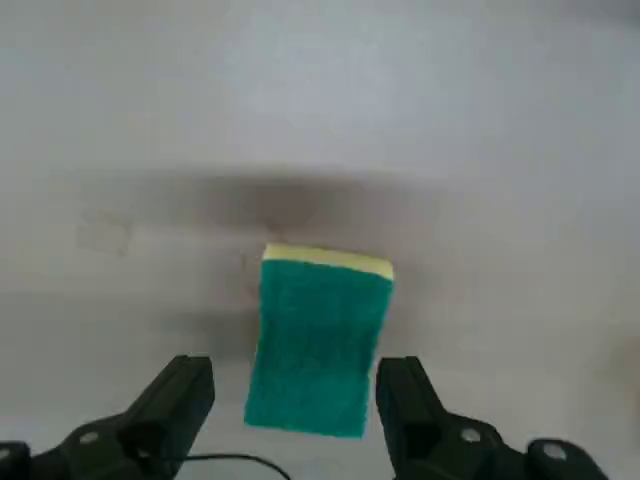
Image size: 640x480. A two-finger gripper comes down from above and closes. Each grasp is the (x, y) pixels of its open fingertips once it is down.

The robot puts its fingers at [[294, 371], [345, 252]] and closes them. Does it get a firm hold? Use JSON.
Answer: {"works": false, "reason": "too_narrow"}

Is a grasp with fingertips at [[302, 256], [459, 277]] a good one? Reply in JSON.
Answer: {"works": false, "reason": "finger_hits_object"}

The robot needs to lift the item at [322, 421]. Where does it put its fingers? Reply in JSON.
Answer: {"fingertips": [[241, 321], [387, 340]]}

